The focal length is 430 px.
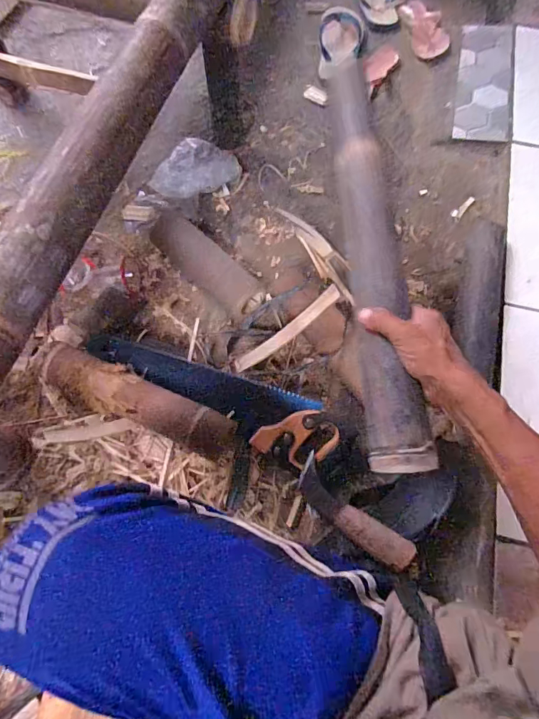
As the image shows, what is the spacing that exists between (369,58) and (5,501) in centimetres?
122.3

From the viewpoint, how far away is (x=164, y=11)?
555 mm

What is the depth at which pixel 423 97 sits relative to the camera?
99.3 centimetres

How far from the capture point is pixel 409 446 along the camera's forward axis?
42.7 centimetres

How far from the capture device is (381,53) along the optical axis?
1.037 m

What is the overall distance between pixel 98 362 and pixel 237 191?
1.549ft

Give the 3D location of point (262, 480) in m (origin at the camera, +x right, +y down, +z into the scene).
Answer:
(-0.011, 0.195, 0.689)

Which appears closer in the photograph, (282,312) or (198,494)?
(198,494)

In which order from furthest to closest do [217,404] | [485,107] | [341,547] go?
[485,107] > [217,404] > [341,547]

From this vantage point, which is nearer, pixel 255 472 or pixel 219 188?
pixel 255 472

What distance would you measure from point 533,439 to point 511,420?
0.023m

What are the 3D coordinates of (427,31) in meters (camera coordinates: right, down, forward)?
(0.379, -0.787, 1.023)

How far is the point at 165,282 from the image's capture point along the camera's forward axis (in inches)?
32.65

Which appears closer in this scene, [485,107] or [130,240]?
[130,240]

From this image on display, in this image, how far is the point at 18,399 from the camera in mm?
727

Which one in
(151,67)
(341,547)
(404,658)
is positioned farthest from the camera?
(341,547)

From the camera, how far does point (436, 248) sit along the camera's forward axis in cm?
85.8

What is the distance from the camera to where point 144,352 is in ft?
2.356

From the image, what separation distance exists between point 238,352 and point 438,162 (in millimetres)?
622

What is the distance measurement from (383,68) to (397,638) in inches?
44.84

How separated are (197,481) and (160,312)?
302 mm

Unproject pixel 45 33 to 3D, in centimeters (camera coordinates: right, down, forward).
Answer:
(-55.7, -81.1, 106.2)

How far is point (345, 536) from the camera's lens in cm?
64.3
